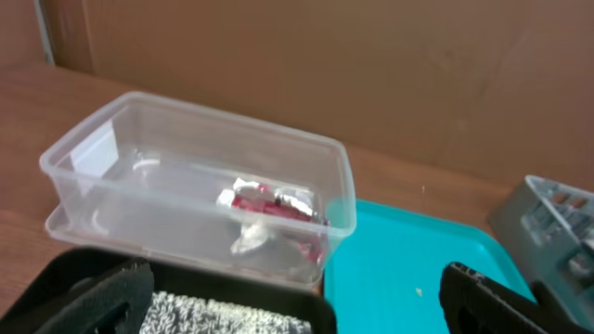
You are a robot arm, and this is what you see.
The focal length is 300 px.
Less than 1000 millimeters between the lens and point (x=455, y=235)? Yes
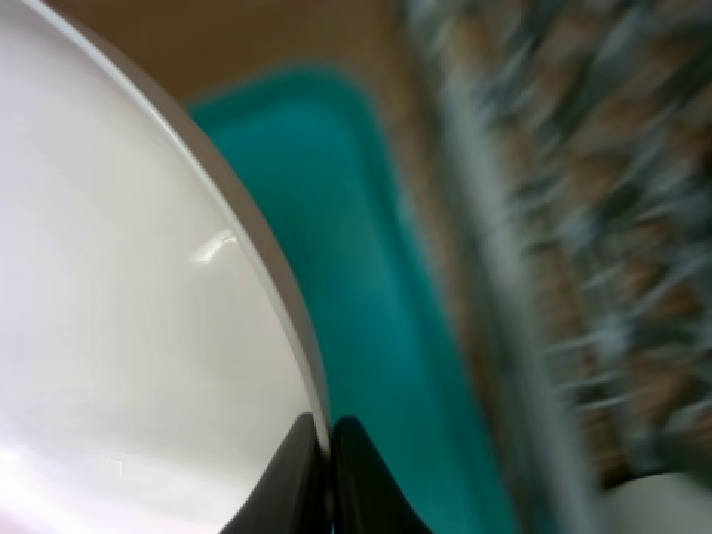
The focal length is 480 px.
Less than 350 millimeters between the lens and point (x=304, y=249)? Yes
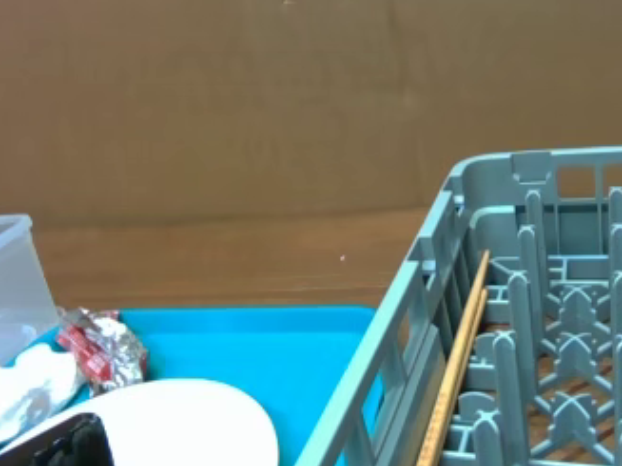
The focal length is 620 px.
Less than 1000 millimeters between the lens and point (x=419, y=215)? Yes
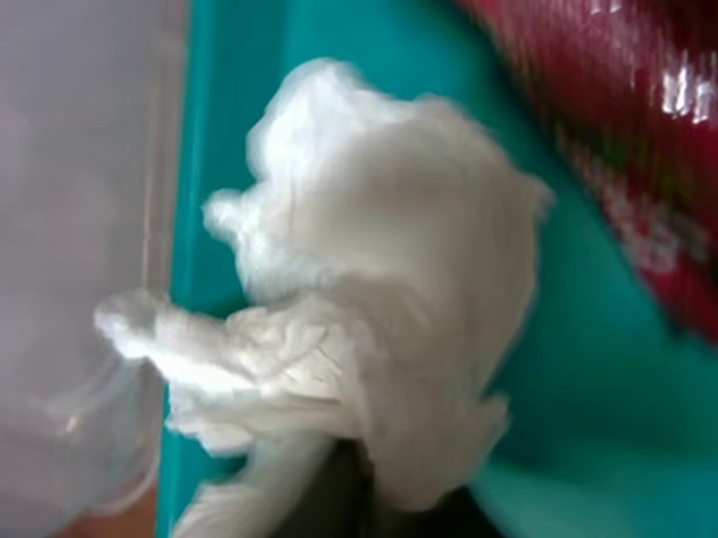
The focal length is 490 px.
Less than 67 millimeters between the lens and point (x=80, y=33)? No
